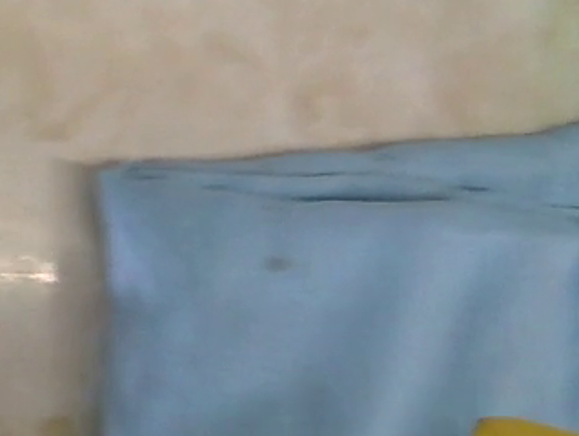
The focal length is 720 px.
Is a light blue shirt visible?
Yes.

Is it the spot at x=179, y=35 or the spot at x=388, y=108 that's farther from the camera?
The farther one is the spot at x=388, y=108.

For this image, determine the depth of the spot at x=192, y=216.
The spot at x=192, y=216 sits about 161 millimeters away.

